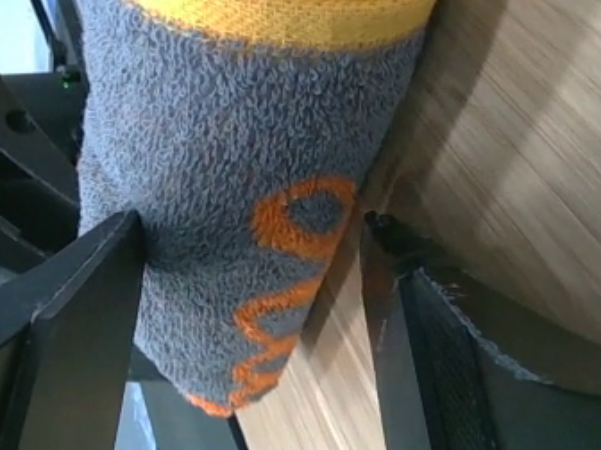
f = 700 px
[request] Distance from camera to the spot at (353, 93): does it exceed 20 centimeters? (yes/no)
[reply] no
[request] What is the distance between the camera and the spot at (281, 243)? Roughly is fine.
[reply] Roughly 14 centimeters from the viewpoint.
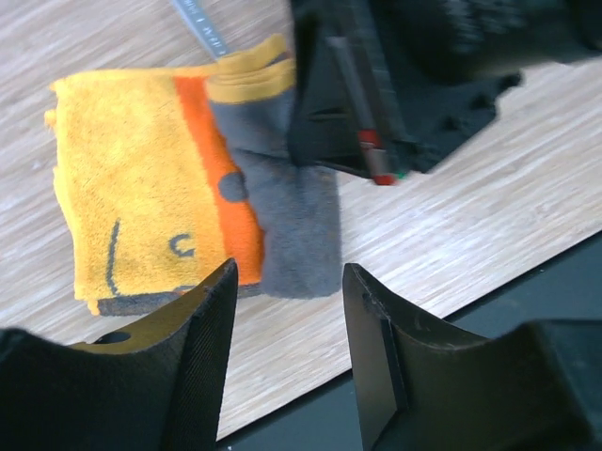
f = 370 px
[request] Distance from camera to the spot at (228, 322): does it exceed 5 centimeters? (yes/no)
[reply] yes
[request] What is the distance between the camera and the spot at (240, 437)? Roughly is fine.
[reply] Roughly 23 centimeters from the viewpoint.
